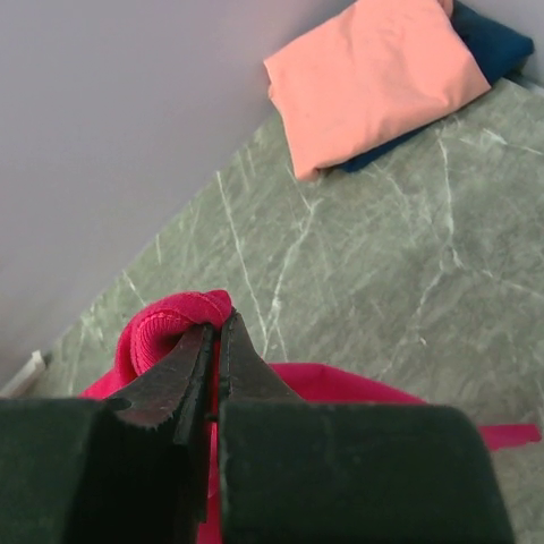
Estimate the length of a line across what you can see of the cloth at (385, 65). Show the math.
Real size ~ 22.4 cm
Endpoints: (280, 114), (455, 33)
Apparent size = sqrt((455 - 280)**2 + (114 - 33)**2) = 193 px
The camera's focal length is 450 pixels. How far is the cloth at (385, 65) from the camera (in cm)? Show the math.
Distance from the camera = focal length * real size / apparent size = 450 * 22.4 / 193 = 52.2 cm
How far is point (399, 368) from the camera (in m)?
0.450
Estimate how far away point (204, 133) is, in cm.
67.9
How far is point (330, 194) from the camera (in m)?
0.580
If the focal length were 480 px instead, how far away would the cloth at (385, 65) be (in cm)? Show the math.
Distance from the camera = focal length * real size / apparent size = 480 * 22.4 / 193 = 55.7 cm
